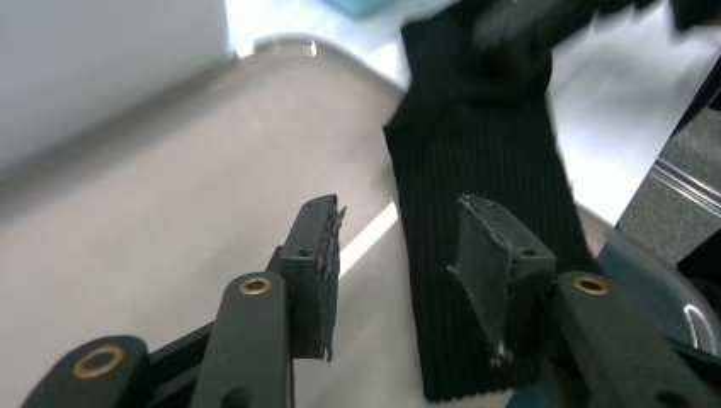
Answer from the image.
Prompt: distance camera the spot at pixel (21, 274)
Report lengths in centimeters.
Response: 12.4 cm.

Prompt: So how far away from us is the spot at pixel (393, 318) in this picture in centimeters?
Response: 12.9 cm.

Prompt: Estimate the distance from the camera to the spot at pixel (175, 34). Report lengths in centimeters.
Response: 15.6 cm.

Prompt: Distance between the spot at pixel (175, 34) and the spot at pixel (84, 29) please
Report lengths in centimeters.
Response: 3.5 cm.

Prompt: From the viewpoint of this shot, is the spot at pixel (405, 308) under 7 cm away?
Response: No.

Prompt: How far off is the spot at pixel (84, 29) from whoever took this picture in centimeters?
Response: 12.8 cm.

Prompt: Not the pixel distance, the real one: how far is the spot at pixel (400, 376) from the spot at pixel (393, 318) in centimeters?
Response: 1.9 cm.

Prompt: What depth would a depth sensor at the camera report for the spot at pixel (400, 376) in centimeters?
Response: 11.9 cm.

